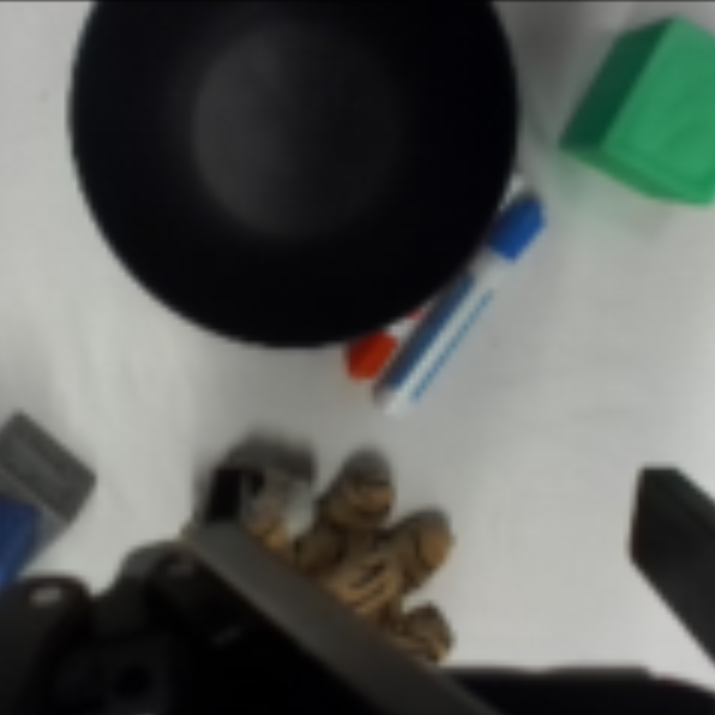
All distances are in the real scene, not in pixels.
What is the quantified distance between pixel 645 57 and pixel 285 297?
0.587 ft

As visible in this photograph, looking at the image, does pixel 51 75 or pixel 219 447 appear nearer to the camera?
pixel 51 75

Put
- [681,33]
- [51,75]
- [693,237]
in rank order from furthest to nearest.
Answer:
[693,237], [51,75], [681,33]

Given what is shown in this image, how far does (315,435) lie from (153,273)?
0.421 feet

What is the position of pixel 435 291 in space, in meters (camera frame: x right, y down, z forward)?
(0.032, -0.027, 0.309)

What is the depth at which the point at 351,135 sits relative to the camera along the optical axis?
349mm

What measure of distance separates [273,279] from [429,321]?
0.261 ft

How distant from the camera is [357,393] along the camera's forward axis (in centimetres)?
38.5

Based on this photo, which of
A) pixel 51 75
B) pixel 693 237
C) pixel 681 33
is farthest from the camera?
pixel 693 237

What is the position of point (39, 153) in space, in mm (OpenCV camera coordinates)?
(-152, -98, 339)

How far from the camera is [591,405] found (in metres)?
0.397

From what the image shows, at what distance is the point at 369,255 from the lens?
0.349 meters

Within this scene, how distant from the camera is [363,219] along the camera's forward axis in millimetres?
356

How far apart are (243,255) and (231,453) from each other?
0.357 ft

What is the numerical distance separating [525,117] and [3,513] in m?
0.305

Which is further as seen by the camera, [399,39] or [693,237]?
[693,237]

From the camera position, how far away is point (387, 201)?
35.3cm

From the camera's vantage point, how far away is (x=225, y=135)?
34.3 cm

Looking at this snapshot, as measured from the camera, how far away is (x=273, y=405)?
38.2 centimetres

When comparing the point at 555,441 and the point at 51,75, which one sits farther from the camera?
the point at 555,441

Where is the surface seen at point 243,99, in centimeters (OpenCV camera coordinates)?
(-5.4, -12.0, 34.0)

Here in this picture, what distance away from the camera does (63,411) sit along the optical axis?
37.3 cm

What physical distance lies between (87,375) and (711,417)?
33.2cm
